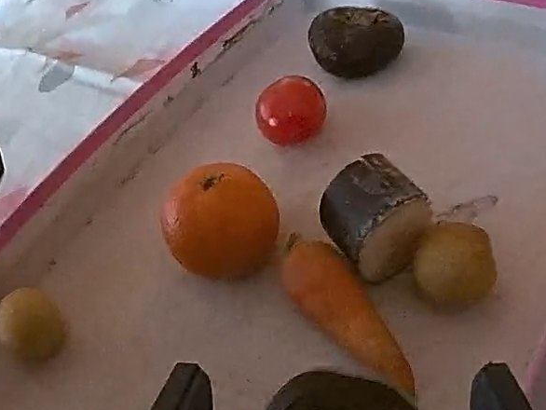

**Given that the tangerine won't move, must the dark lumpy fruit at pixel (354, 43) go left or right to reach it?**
left

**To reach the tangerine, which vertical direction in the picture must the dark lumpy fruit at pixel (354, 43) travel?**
down

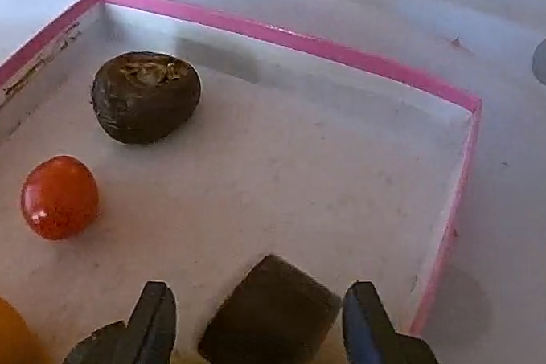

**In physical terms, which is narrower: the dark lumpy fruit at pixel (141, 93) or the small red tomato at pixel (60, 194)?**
small red tomato

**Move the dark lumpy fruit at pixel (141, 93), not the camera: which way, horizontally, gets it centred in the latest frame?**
right

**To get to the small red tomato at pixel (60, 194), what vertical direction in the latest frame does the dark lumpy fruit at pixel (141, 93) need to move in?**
down

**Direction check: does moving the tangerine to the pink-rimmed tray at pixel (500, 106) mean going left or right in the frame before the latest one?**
right

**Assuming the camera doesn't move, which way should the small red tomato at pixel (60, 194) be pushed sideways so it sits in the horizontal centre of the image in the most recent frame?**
right

